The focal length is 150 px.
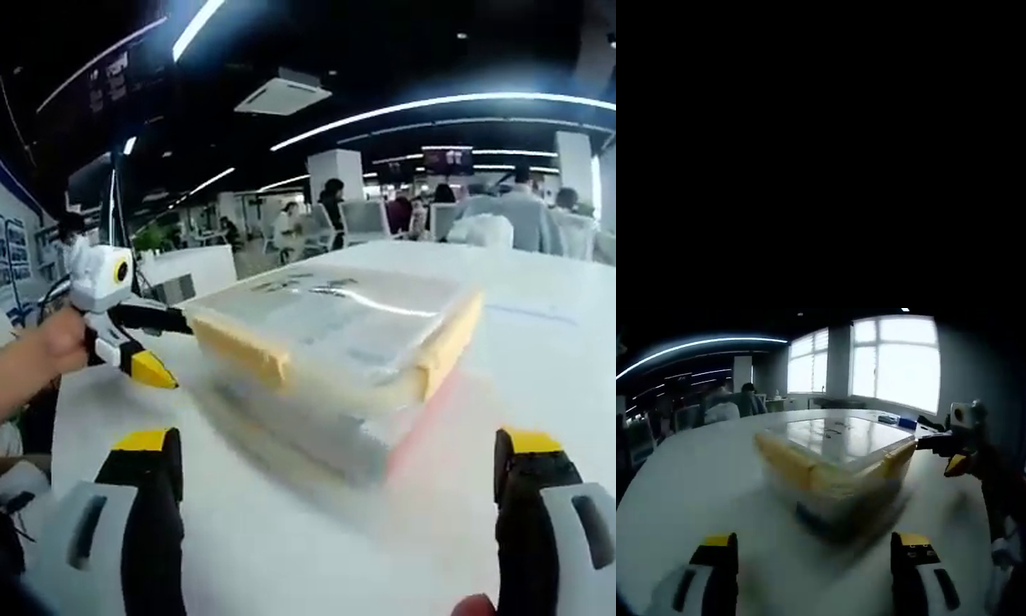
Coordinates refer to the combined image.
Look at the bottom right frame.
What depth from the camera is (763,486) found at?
22.2cm

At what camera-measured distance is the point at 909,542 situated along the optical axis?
7.8 centimetres

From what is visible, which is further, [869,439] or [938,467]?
[938,467]

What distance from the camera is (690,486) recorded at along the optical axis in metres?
0.19

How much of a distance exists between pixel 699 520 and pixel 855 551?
19.5 cm

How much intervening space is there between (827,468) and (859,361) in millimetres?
2893

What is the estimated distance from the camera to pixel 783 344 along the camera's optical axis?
3.46 metres

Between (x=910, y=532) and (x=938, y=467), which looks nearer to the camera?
(x=910, y=532)

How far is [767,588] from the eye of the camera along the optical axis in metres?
0.09

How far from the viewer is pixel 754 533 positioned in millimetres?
140

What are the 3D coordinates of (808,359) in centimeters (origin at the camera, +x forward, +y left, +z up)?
(302.2, 26.7, 250.5)

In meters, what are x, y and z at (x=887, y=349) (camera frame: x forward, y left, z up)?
(1.755, -1.093, 1.868)

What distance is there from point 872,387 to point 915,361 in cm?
90.4

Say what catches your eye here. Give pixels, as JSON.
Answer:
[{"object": "clear lidded storage box", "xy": [833, 463]}, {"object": "white table", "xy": [685, 492]}]

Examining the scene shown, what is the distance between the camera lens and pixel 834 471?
3.96 inches

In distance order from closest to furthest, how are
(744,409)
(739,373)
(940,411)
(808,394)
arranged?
(744,409) < (940,411) < (808,394) < (739,373)

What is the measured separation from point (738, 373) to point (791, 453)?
605.2cm

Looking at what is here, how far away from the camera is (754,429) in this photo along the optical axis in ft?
1.86
